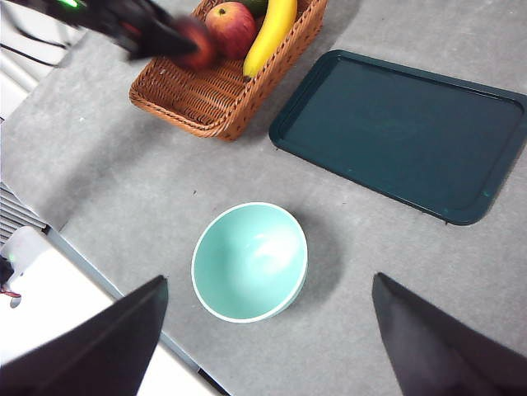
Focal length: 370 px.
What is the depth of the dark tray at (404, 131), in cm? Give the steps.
Real size ≈ 26.6 cm
Edge pixels: (304, 79), (511, 169)
Apparent size = √((511 − 304)² + (169 − 79)²) = 226 px
Depth = focal length × real size ÷ apparent size = 370 × 26.6 ÷ 226 = 43.5 cm
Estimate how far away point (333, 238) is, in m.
0.40
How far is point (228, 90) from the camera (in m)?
0.53
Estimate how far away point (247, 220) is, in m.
0.40
